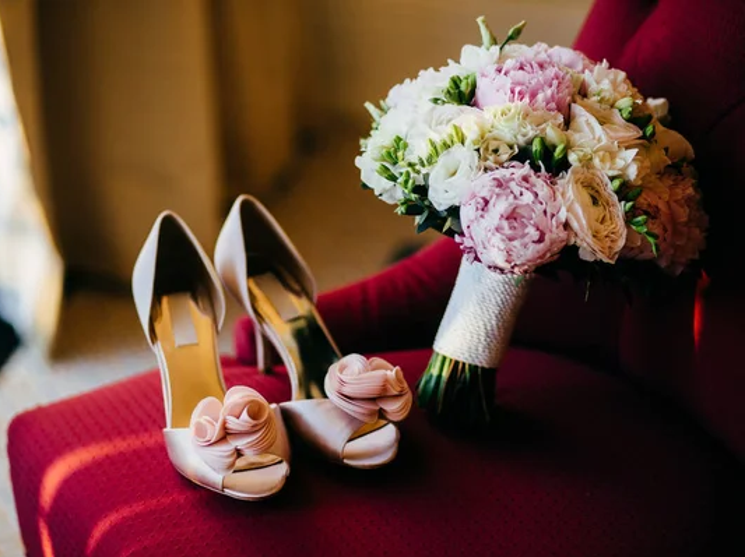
How wide is the wedding bouquet from the gripper's point of view in cm? 23.8 centimetres.
Is the white ribbon wrapping's width under 9 centimetres? Yes.
Next: the wedding bouquet or the pink high heel shoe at x=194, y=379, which is closer to the camera? The wedding bouquet.
